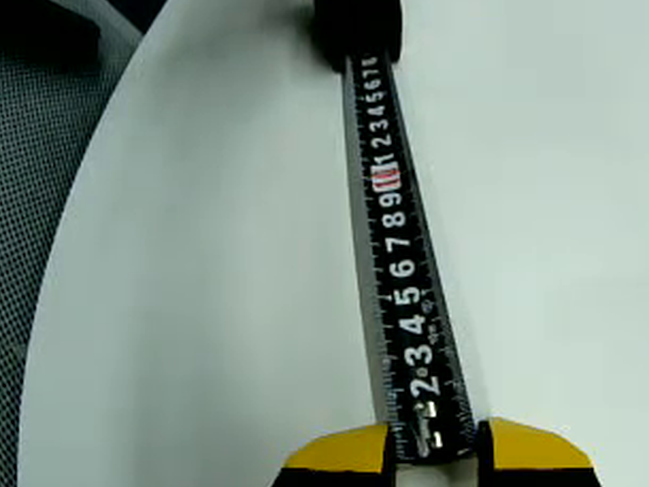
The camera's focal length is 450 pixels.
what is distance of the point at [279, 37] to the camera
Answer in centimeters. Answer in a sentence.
The camera is separated from the point at [279, 37] by 26.3 centimeters.
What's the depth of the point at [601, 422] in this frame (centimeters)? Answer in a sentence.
From where the picture was taken, the point at [601, 422] is about 11.0 centimeters away.
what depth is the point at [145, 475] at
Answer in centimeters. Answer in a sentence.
The point at [145, 475] lies at roughly 13.8 centimeters from the camera.
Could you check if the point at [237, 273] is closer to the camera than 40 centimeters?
Yes
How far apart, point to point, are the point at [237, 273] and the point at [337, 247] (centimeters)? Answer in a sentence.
The distance from the point at [237, 273] to the point at [337, 247] is 4.0 centimeters.
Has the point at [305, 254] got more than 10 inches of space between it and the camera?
No
